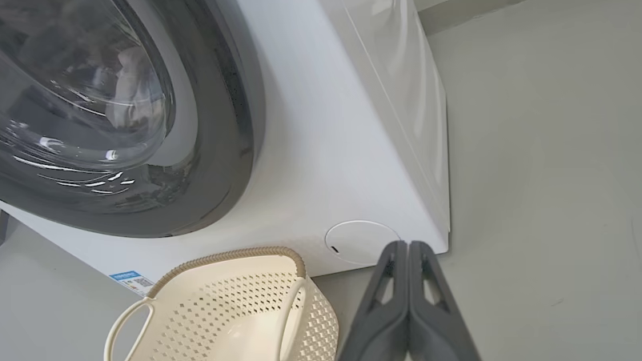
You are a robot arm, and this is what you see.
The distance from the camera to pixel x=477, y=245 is 0.49m.
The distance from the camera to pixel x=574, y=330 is 0.36m.
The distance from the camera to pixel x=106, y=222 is 0.52m.
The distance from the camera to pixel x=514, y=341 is 0.38m.
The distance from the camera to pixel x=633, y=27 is 0.61m.
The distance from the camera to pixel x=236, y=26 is 0.32m.
